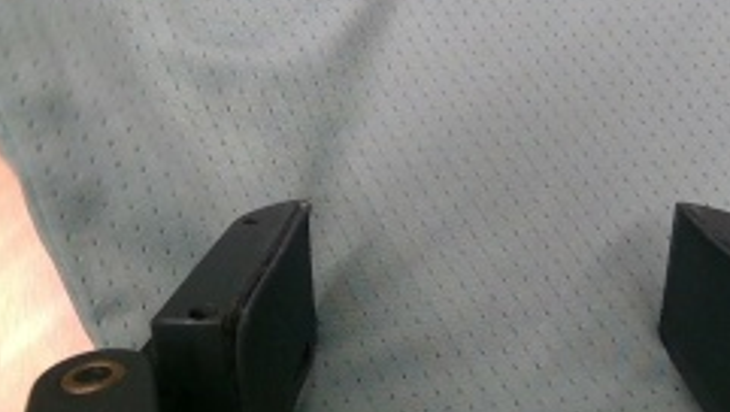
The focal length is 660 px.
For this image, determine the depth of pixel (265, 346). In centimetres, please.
7.6 cm
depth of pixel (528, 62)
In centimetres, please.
11.6 cm
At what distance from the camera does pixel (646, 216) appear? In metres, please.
0.103 m
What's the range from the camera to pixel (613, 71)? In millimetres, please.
120 mm
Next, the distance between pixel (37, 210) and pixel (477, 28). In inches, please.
3.3 in
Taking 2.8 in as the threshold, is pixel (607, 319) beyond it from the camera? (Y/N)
Y
